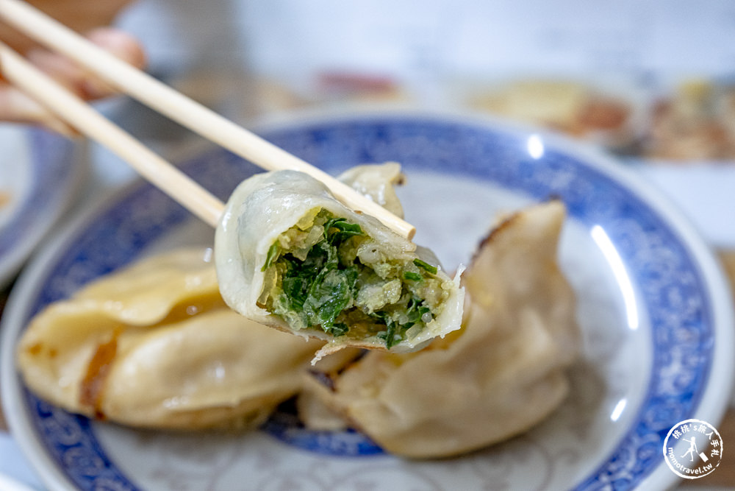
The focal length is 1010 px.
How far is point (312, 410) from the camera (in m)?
0.279
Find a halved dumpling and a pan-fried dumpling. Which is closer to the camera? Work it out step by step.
Halved dumpling: pixel (329, 270), depth ≈ 20.3 cm
Pan-fried dumpling: pixel (160, 351), depth ≈ 27.2 cm
Compare the depths: 20.3 < 27.2
Closer: halved dumpling
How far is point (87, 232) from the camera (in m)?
0.317
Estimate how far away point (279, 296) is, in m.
0.204
